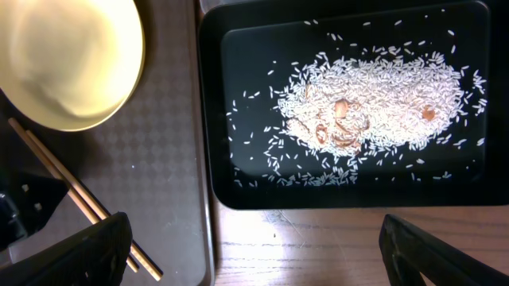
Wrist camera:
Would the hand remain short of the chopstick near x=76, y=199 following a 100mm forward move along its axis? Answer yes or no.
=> Yes.
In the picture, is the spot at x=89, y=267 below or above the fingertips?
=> Below.
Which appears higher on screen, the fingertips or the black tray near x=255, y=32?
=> The black tray near x=255, y=32.
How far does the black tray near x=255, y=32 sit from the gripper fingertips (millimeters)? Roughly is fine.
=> 219
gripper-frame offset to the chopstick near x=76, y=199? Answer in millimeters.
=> 217 to the left; 124 down; 184 forward
